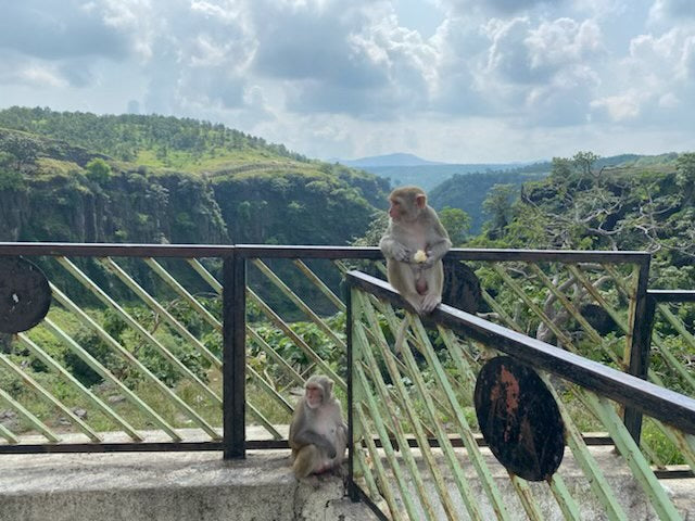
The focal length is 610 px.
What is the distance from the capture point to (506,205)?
42.7 metres

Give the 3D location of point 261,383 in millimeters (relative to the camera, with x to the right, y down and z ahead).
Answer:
(-448, 639, 3188)

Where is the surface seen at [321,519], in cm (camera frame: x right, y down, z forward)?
(-12, 121, 287)

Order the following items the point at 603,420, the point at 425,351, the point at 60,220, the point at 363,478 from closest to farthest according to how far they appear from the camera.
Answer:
the point at 603,420 → the point at 425,351 → the point at 363,478 → the point at 60,220

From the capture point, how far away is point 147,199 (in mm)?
78312

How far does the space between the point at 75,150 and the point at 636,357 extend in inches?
3360

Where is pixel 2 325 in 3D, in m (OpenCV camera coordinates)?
(-1.69, 0.32, 3.01)

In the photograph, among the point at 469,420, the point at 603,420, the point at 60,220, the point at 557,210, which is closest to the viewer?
the point at 603,420

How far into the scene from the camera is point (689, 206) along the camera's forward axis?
1244 inches

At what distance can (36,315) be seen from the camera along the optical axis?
3.02m

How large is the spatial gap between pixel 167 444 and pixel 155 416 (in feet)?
0.57

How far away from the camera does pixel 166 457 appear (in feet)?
10.3

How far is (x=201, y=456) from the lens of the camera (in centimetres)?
316

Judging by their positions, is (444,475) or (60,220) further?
(60,220)

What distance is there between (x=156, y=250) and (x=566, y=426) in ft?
6.66

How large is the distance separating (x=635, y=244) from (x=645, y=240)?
3.46 ft

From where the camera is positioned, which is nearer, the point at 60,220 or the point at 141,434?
the point at 141,434

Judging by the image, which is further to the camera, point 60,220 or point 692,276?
point 60,220

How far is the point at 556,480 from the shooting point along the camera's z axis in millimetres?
1565

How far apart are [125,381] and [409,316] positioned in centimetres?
504

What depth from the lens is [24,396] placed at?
17.7ft

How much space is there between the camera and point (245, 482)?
2.89 metres

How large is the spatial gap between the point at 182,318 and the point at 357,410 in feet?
16.5
